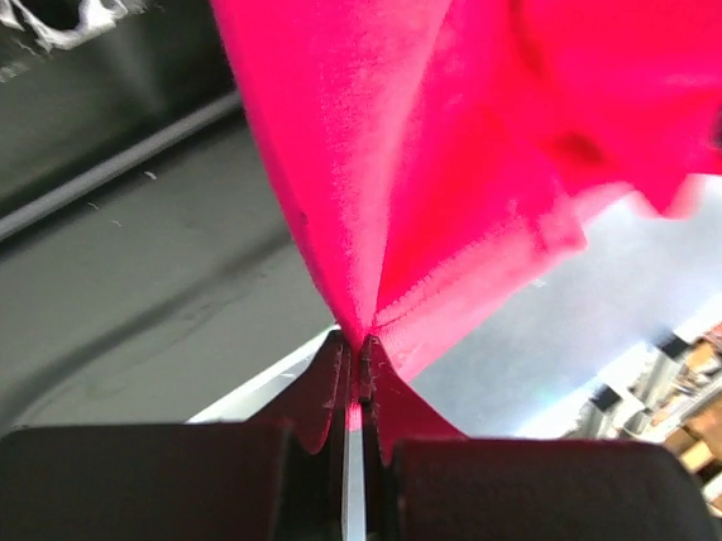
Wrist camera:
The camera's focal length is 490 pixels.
Checking: how far is the cloth at 412,162 from my camera right now (mm)? No need to be exact. Tell me briefly. -> Somewhere near 153mm.
What's the depth of pixel 116,27 in this frame (mm)? No need to be exact. Answer in a sentence. -> I'd say 134mm.
Pixel 211,296 and the cloth at 412,162: distance (mm)? No need to be exact. Answer in a sentence. -> They're about 102mm apart.
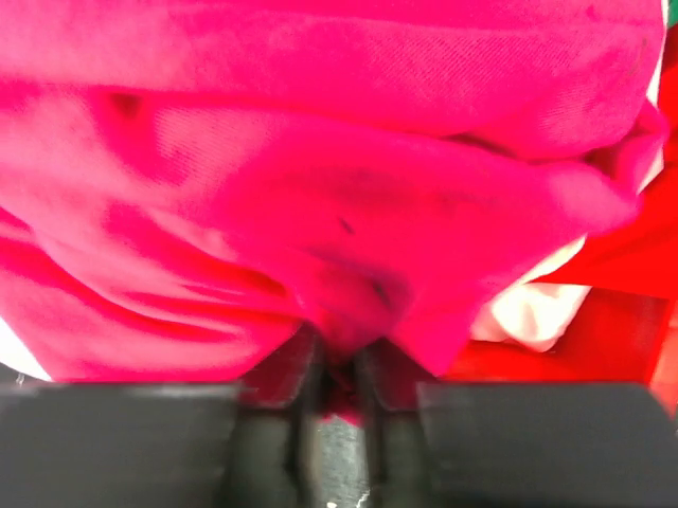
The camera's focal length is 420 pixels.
Checking: how far is the magenta t-shirt at 318,159 from my camera right now (mm)? No need to be exact. Tell me briefly. -> Somewhere near 98mm.
What's the depth of pixel 533,235 in this frame (mm)? No need to be exact. Answer in a sentence. -> I'd say 120mm.
Pixel 502,300 and the magenta t-shirt at 318,159: distance (mm)? No need to be exact. Answer in a sentence. -> They're about 155mm apart.
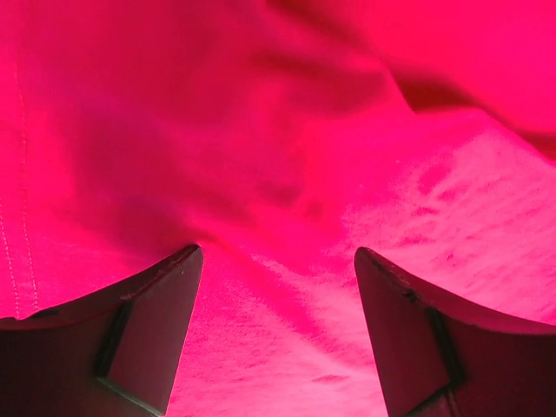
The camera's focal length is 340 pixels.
Checking: how far is the cloth at 278,252 from my camera right now (mm)? No need to be exact. Tell me briefly. -> Somewhere near 165mm.
What's the depth of pixel 503,176 in this frame (mm)? No need to be exact. Answer in a sentence. -> I'd say 186mm.
Pixel 409,169 and the cloth at 278,252: distance (mm)? No need to be exact. Answer in a sentence. -> They're about 74mm apart.
